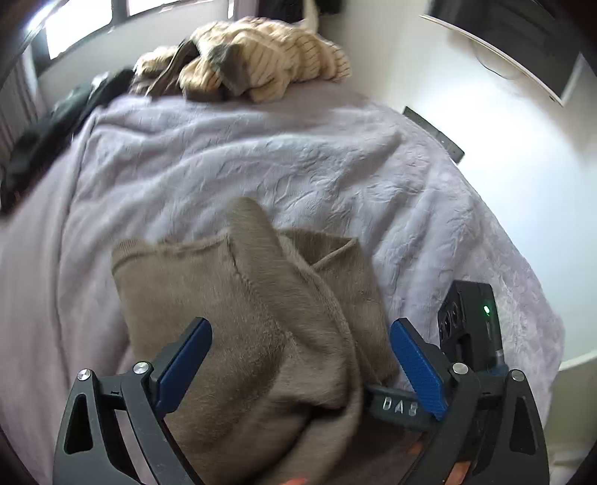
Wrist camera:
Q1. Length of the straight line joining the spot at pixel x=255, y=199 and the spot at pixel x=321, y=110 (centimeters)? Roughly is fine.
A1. About 26 cm.

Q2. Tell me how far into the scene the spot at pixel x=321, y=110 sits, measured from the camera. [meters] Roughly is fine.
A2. About 0.38 m.

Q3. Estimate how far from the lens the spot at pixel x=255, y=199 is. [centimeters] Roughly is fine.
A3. About 27 cm.

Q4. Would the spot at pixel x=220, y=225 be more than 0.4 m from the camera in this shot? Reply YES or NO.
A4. NO.

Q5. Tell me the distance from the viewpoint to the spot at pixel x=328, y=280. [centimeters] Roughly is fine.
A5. About 22 cm.

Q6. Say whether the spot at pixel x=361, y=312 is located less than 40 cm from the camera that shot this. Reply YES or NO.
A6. YES.

